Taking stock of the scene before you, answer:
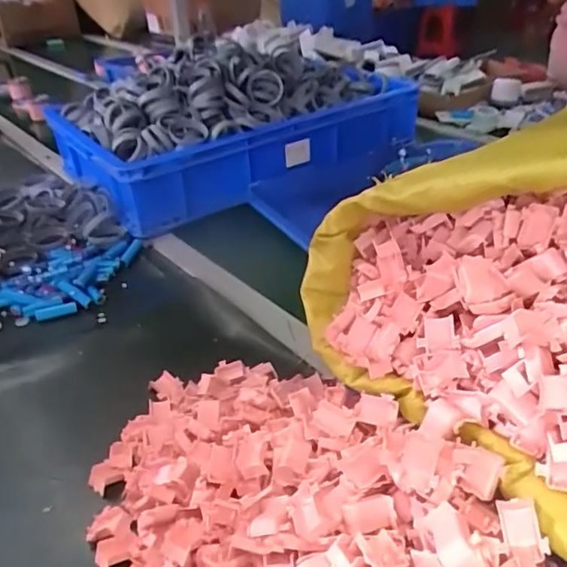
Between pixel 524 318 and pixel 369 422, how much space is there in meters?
0.135

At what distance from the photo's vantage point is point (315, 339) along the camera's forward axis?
476 mm

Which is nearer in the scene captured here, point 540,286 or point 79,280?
point 540,286

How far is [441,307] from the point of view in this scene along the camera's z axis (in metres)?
0.424

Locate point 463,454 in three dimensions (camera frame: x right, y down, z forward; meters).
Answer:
(0.114, 0.108, 0.362)

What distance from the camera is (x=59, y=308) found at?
73.2 centimetres

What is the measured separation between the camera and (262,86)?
1.002 m

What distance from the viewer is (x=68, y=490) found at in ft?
2.074

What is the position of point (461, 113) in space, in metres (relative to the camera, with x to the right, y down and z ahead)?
(0.395, -0.377, 1.271)

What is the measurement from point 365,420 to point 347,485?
0.055 meters

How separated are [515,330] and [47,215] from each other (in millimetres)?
802

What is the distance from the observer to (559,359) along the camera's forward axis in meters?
0.344

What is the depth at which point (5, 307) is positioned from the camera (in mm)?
742

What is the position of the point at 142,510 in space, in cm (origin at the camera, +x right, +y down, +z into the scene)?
(-10.8, 17.3, 43.8)

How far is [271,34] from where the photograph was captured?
167.7cm

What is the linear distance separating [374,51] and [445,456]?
1.429 meters

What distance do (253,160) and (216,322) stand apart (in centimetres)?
34.4

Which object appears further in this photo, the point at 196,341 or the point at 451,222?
the point at 196,341

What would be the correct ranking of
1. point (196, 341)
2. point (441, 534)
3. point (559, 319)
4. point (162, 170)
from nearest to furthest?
point (441, 534), point (559, 319), point (196, 341), point (162, 170)

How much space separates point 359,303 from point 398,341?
45mm

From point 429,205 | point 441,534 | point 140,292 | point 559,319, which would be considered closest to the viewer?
point 441,534

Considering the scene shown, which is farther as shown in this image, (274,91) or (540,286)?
(274,91)

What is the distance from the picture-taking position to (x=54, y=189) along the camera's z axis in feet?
3.267
